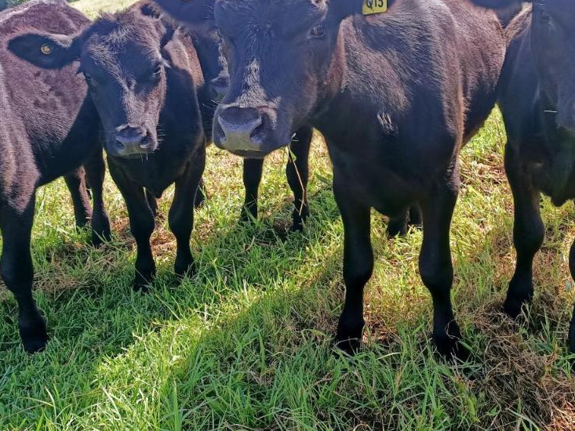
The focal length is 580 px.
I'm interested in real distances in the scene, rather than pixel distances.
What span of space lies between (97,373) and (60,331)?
80 centimetres

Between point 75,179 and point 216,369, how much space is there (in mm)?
2967

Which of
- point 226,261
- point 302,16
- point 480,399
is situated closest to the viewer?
point 302,16

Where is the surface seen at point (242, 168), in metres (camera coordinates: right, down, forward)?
(-0.49, -0.52, 6.43)

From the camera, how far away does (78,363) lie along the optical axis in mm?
3878

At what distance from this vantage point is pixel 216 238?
16.8ft

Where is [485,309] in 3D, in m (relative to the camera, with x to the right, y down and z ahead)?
(1.23, 0.58, 3.54)

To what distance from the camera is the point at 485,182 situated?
499 cm

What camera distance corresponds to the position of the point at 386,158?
2.96 metres

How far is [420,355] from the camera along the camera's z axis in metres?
3.21

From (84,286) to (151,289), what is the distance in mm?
619

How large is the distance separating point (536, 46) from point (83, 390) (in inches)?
123

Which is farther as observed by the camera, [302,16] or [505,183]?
[505,183]

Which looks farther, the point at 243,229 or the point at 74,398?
the point at 243,229

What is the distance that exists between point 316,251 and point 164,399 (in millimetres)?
1626

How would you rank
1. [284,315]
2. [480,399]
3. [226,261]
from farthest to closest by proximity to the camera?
[226,261], [284,315], [480,399]

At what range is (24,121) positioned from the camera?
4.38 metres

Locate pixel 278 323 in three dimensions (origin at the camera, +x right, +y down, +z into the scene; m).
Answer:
(-0.05, 0.68, 3.75)

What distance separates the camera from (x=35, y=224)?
5.68 m

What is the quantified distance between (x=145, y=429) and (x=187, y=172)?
2.17m

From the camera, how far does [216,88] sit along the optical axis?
3.59m

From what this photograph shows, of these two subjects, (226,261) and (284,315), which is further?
(226,261)

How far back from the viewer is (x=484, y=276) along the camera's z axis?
3.72 m
